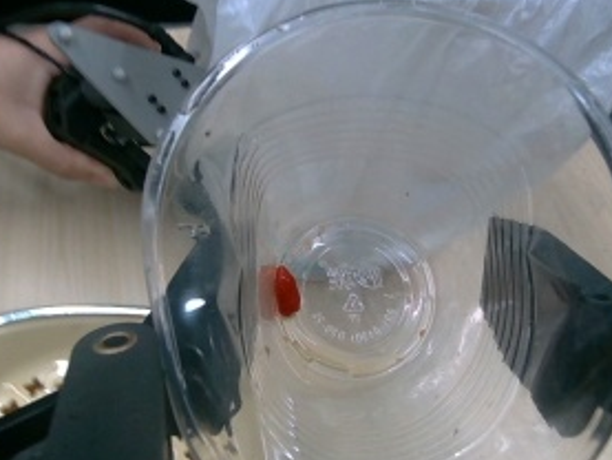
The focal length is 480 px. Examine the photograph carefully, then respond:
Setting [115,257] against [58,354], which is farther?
[115,257]

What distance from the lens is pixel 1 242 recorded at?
0.357 meters

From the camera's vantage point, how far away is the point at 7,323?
7.84 inches

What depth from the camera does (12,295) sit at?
13.20 inches

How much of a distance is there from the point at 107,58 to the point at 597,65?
0.745 ft

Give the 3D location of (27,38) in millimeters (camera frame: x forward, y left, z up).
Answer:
(270, 154, 106)

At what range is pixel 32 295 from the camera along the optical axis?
33.7 centimetres

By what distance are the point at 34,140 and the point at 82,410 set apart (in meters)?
0.275

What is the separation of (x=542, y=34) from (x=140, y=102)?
0.635ft

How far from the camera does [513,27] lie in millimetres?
172

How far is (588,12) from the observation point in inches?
6.97

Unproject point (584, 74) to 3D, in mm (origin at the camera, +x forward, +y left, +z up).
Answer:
(198, -120, 67)

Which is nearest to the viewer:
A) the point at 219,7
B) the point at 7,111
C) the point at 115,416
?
the point at 115,416

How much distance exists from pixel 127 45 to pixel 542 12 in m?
0.191

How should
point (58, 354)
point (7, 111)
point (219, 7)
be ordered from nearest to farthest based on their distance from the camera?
1. point (219, 7)
2. point (58, 354)
3. point (7, 111)

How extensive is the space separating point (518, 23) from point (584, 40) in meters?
0.036

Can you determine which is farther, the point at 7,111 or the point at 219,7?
the point at 7,111

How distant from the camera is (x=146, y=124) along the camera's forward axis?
261 mm

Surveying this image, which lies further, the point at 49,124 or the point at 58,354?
the point at 49,124

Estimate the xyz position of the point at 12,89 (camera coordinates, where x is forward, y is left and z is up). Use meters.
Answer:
(0.275, 0.165, 0.079)

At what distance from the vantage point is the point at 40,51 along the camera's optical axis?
268 millimetres

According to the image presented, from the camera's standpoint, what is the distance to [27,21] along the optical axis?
0.274m
